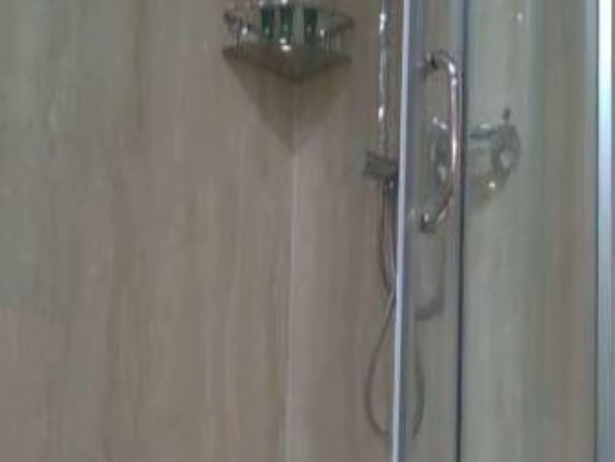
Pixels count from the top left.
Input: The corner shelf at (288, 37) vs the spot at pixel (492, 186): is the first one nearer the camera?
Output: no
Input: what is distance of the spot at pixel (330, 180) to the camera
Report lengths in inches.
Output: 58.6
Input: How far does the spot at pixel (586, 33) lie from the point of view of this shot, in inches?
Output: 36.6
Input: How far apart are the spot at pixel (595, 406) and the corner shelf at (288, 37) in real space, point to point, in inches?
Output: 38.8
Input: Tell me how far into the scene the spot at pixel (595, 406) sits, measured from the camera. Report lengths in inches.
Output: 34.9
